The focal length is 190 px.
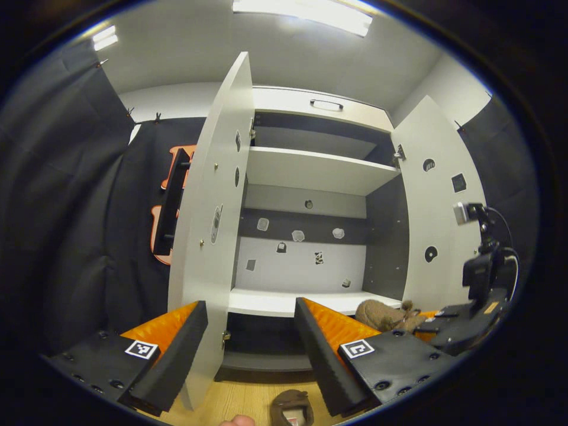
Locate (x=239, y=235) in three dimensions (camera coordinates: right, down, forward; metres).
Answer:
(-0.156, 0.093, 0.655)

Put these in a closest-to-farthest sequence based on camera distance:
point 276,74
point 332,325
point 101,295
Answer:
point 332,325 → point 101,295 → point 276,74

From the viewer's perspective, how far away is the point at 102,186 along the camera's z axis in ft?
2.07

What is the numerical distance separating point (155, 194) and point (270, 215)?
0.70m

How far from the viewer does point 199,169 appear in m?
0.17

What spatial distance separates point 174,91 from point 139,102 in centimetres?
54.4

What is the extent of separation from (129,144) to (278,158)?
3.533ft

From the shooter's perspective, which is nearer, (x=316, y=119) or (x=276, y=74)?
(x=316, y=119)

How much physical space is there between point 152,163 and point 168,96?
1688 millimetres

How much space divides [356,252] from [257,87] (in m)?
0.83

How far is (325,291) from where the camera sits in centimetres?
65.8

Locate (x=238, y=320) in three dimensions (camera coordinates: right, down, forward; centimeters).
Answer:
(-13.9, 42.2, 54.2)

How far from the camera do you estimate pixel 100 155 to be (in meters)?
0.59

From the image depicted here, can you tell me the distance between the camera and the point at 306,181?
0.67m

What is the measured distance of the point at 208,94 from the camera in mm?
1724

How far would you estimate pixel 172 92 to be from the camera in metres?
1.67

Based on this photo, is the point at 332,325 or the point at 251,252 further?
the point at 251,252

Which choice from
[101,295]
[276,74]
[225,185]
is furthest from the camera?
[276,74]

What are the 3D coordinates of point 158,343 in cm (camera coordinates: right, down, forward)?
(-6.5, 8.4, 6.3)

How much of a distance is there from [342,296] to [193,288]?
593mm

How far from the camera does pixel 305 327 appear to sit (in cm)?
10.8

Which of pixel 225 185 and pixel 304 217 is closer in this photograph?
pixel 225 185

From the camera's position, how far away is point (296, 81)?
1.82 meters
